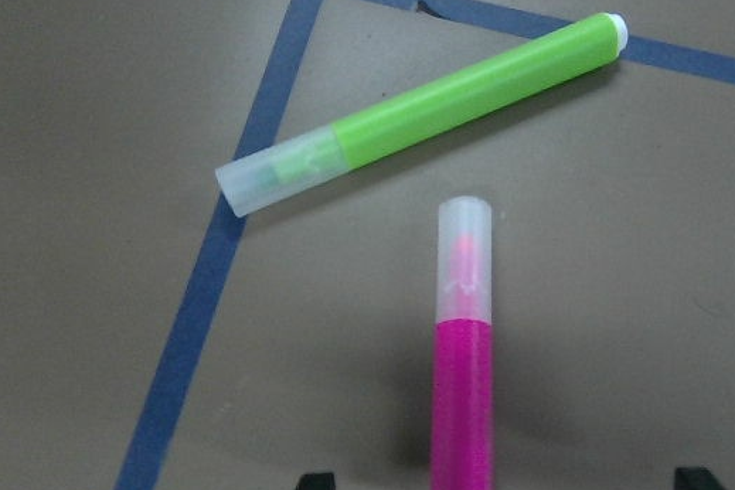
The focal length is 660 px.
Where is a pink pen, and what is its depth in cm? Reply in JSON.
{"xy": [460, 397], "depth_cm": 16.9}
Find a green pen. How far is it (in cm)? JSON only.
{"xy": [357, 139], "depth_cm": 19.0}
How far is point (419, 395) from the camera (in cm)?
18.0
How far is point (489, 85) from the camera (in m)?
0.197
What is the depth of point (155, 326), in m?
0.182
